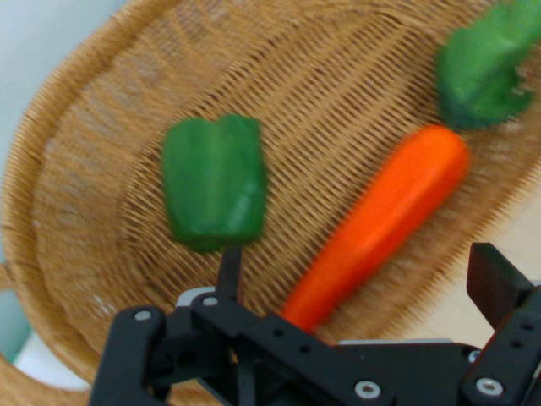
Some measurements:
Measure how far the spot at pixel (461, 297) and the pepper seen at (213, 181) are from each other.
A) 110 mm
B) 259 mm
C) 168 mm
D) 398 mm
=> C
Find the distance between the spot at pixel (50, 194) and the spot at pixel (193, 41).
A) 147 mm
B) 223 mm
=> A
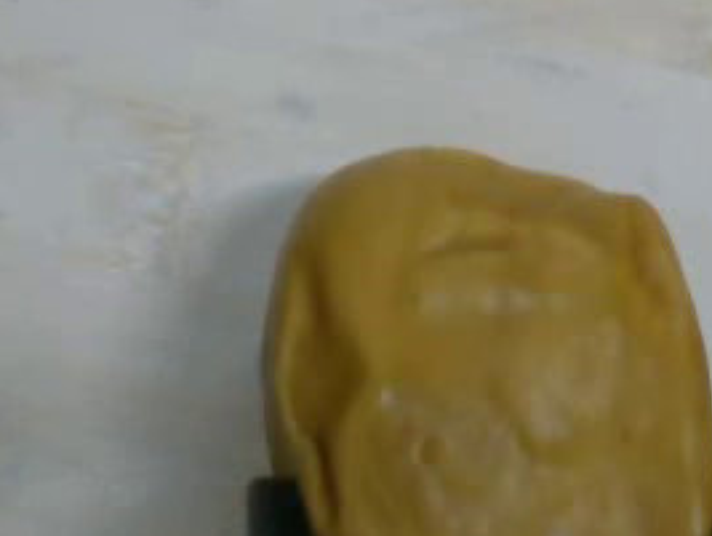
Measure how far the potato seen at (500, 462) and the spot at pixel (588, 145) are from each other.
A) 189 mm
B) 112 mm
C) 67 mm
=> C
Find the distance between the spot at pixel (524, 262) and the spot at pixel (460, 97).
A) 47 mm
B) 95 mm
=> A
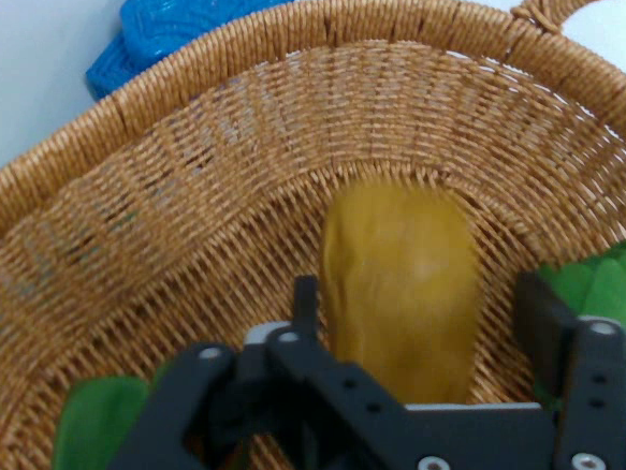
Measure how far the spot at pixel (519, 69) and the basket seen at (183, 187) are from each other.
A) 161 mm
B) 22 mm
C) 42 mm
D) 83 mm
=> A
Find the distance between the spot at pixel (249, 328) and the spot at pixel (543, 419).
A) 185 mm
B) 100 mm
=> A
